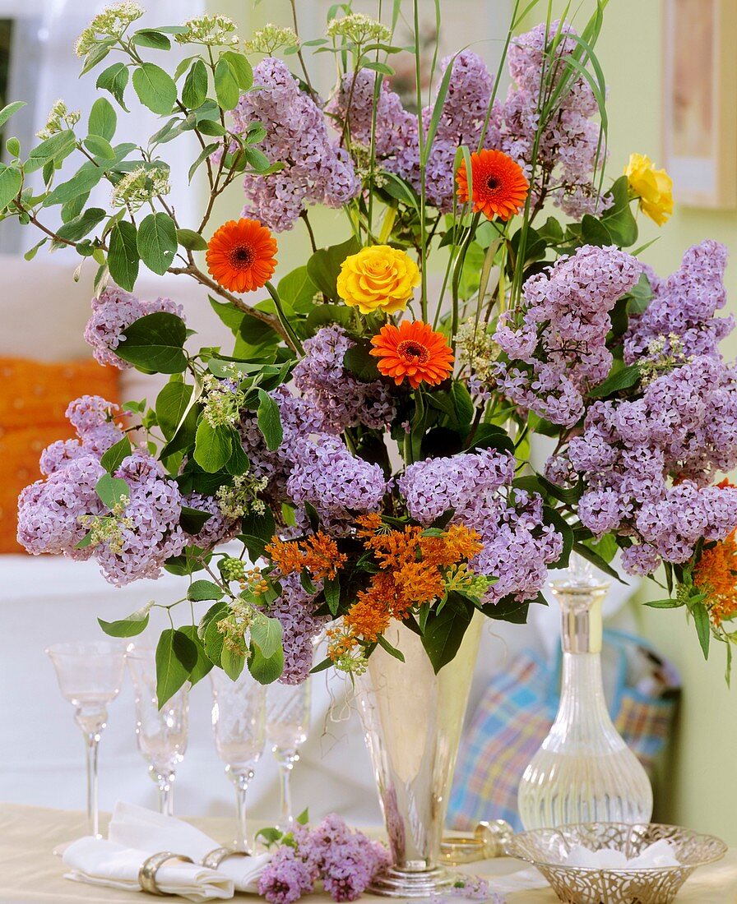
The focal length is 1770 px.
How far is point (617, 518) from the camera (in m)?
1.637
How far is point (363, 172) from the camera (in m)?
1.731
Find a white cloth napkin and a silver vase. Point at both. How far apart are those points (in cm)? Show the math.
White cloth napkin: at (180, 841), depth ≈ 191.9 cm
Silver vase: at (416, 753), depth ≈ 178.8 cm
Difference in the image plane ≈ 27.9 cm
Depth difference = 191.9 - 178.8 = 13.1 cm
Straight-line distance = sqrt(difference in the image plane^2 + depth difference^2) = sqrt(27.9^2 + 13.1^2) = 30.8 cm
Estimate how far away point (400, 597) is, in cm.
159.2
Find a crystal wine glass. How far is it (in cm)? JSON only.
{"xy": [90, 699], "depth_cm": 193.7}
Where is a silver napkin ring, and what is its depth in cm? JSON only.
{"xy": [154, 869], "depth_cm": 180.5}
